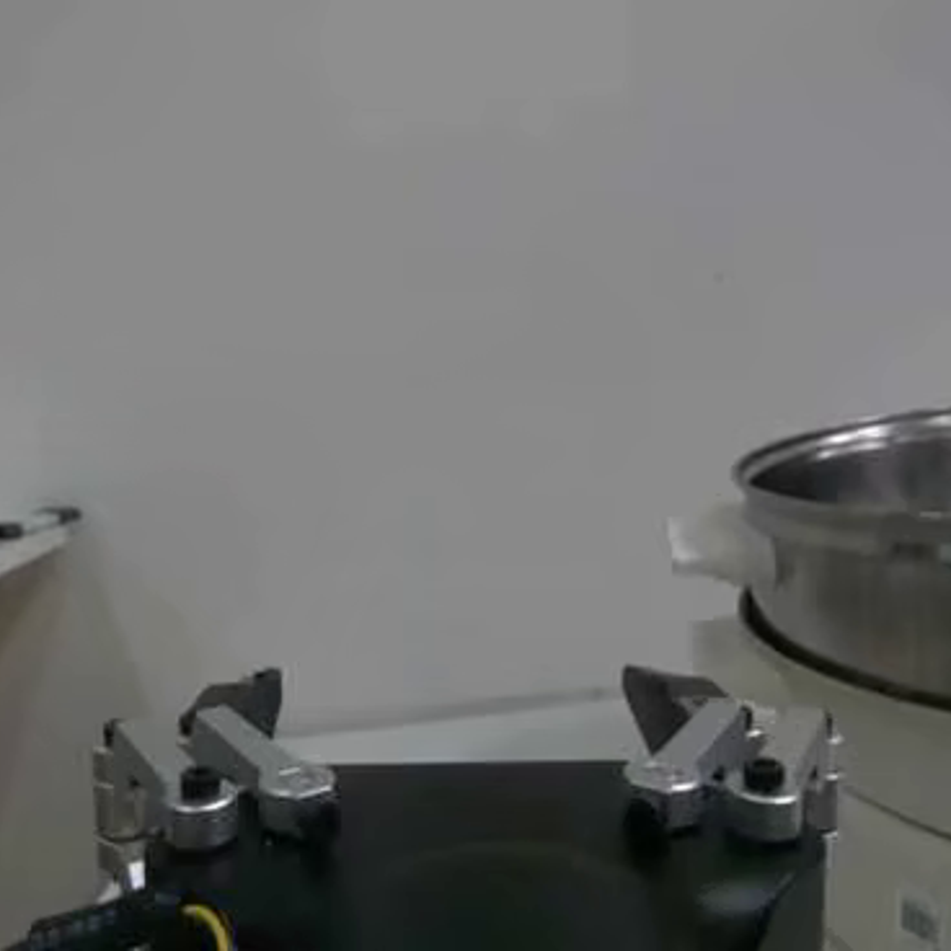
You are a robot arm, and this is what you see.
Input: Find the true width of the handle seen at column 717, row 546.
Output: roughly 4.5 centimetres
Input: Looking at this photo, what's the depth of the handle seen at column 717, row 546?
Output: roughly 39.6 centimetres
